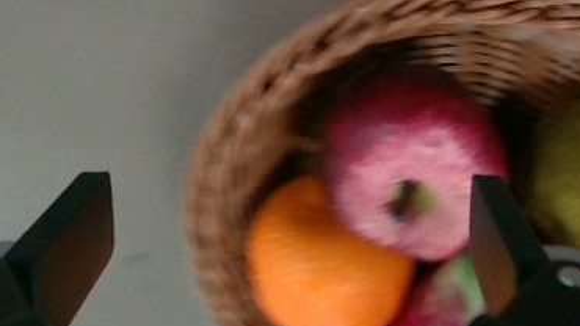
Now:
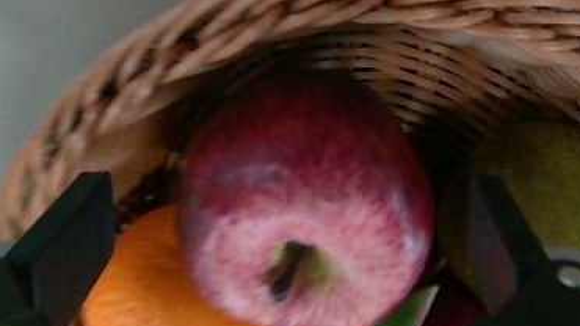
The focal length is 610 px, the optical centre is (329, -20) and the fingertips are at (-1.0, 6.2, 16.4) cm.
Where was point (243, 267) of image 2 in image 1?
[371, 198]
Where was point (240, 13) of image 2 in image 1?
[356, 22]
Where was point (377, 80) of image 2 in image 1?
[458, 73]
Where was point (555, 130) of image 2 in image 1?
out of view
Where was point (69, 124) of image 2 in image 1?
[236, 109]
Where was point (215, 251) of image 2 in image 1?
[350, 187]
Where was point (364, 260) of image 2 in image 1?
[457, 191]
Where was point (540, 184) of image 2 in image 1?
out of view
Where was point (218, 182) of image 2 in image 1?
[350, 139]
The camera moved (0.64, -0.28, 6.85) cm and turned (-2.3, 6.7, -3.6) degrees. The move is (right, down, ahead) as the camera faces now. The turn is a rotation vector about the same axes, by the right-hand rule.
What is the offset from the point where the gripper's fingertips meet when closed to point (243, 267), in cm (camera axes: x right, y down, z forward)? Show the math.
Match in image 1: (371, 198)
Lens distortion: small
Corrected for the turn = (371, 198) rotated by (2.3, -6.7, 3.6) degrees = (287, 171)
Parallax in y = 171 - 267 = -96 px
Pixels from centre = 171 - (-20) = 191 px
Depth = (focal length * move down - pixels from centre * move ahead) / parallax = (610 * (-0.28) - 191 * 6.85) / (-96) = (-170.8 - 1308.35) / (-96) = -1479.15 / (-96) = 15.4 cm
Right of the camera = (x - centre x) * depth / focal length = (243 - 329) * 15.4 / 610 = -2.2 cm
Down from the camera = (y - centre y) * depth / focal length = (267 - (-20)) * 15.4 / 610 = 7.2 cm
From the fingertips = (right, down, depth) - fingertips = (-2.2, 7.2, 15.4) - (-1.0, 6.2, 16.4) = (-1.2, 1.0, -1.0) cm
Would the fingertips close on that exact spot? yes
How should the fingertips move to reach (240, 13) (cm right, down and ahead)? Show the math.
Match in image 1: (356, 22)
Lens distortion: small
Corrected for the turn = (356, 22) rotated by (2.3, -6.7, 3.6) degrees = (283, -3)
Parallax in x = 283 - 240 = 43 px
Pixels from centre = 283 - 329 = -46 px
Depth = (focal length * move right - pixels from centre * move ahead) / parallax = (610 * 0.64 - (-46) * 6.85) / 43 = (390.4 - (-315.1)) / 43 = 705.5 / 43 = 16.4 cm
Right of the camera = (x - centre x) * depth / focal length = (240 - 329) * 16.4 / 610 = -2.4 cm
Down from the camera = (y - centre y) * depth / focal length = (13 - (-20)) * 16.4 / 610 = 0.9 cm
From the fingertips = (right, down, depth) - fingertips = (-2.4, 0.9, 16.4) - (-1.0, 6.2, 16.4) = (-1.4, -5.3, 0.0) cm
Would the fingertips close on that exact spot? no
